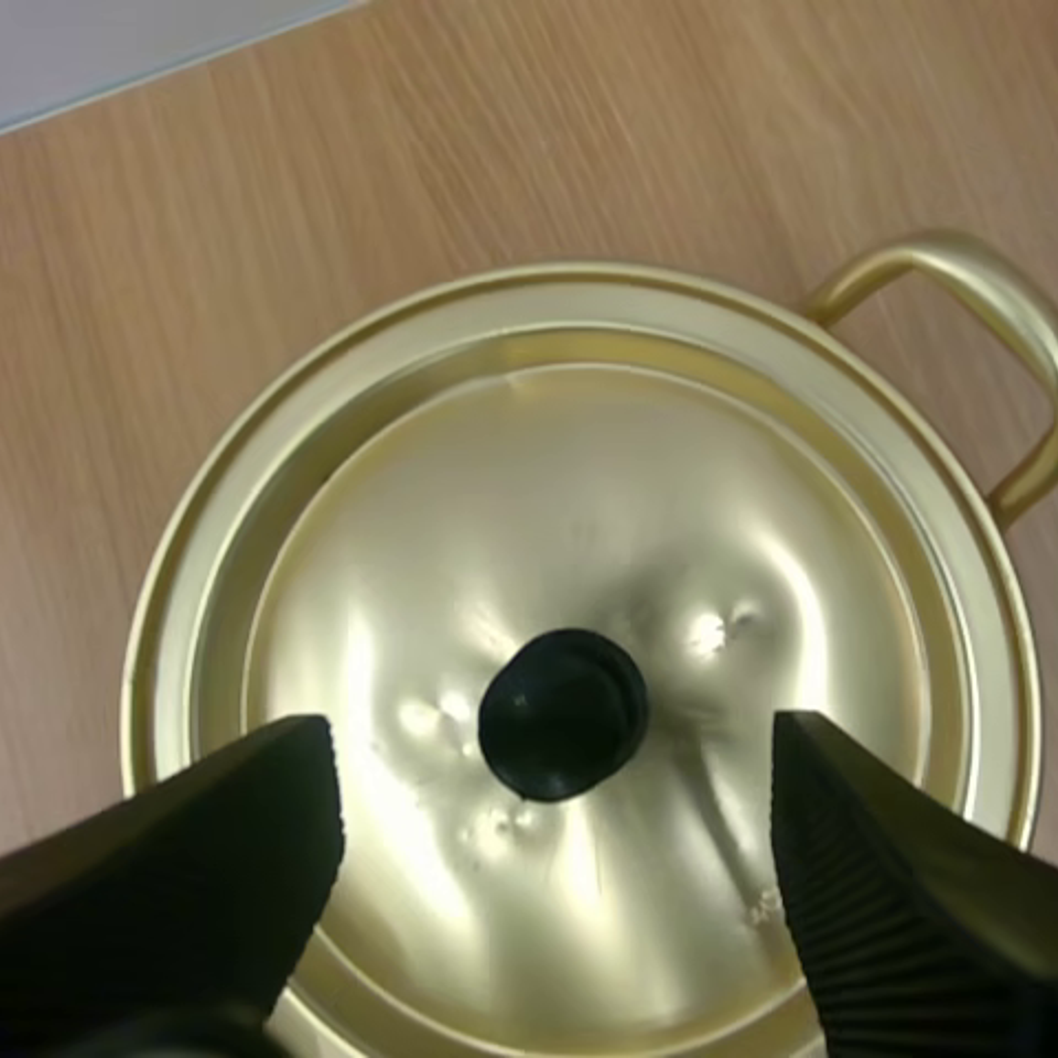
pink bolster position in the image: not in view
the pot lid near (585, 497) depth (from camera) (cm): 17.0
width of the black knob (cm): 3.0
